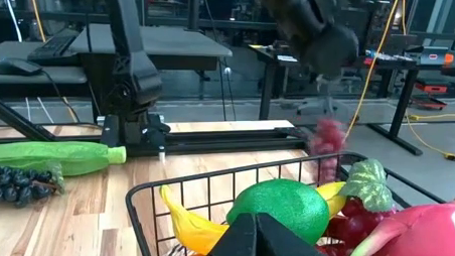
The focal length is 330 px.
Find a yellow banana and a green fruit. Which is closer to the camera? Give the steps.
Yellow banana: at (333, 185), depth ≈ 32.9 cm
Green fruit: at (284, 199), depth ≈ 25.5 cm
Compare the depths: 25.5 < 32.9
Closer to the camera: green fruit
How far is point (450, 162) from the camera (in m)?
2.70
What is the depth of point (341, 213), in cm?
33.8
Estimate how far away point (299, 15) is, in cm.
46.6
